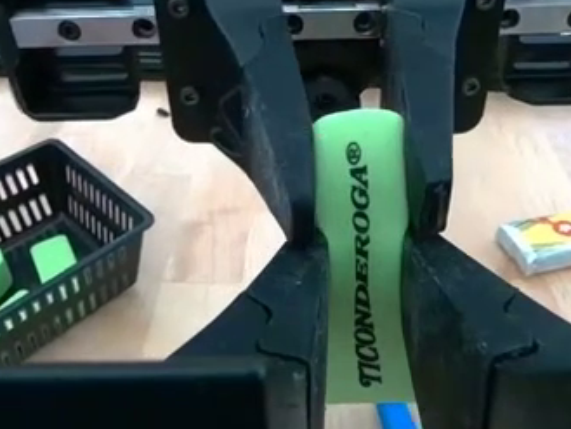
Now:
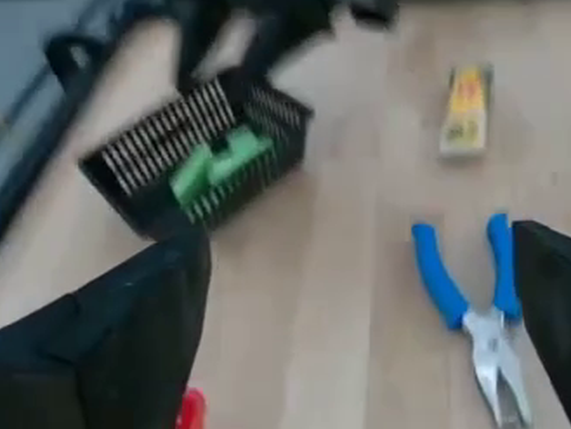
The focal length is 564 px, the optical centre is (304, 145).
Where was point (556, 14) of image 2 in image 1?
hidden
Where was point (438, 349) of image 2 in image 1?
out of view
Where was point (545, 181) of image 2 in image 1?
hidden
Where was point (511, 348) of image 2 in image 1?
out of view
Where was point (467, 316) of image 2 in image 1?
out of view
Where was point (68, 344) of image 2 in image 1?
on the gripper
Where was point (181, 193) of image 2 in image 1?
out of view
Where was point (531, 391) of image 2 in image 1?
out of view
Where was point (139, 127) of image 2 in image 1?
out of view
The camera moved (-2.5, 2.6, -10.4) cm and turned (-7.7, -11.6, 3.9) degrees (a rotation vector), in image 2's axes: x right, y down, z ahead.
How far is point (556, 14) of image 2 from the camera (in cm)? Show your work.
In image 1: hidden, so can't triangulate
Depth by eye ≈ 54.8 cm
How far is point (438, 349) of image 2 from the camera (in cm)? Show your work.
In image 1: out of view, so can't triangulate
Depth by eye ≈ 33.2 cm
